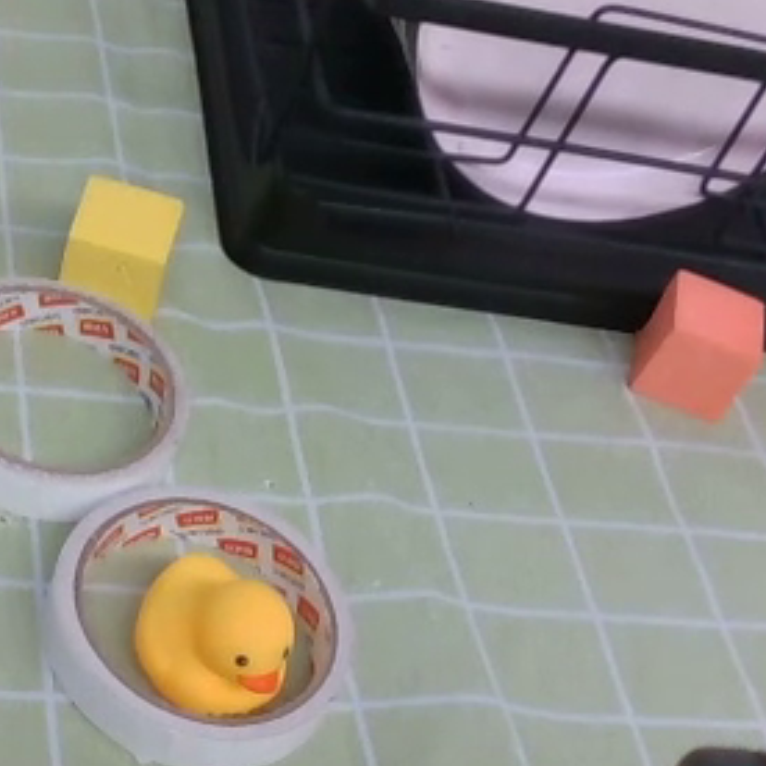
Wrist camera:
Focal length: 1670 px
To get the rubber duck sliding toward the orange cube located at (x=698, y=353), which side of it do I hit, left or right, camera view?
left
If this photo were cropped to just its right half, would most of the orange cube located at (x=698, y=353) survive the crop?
yes
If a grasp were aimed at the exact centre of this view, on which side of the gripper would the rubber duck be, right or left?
left
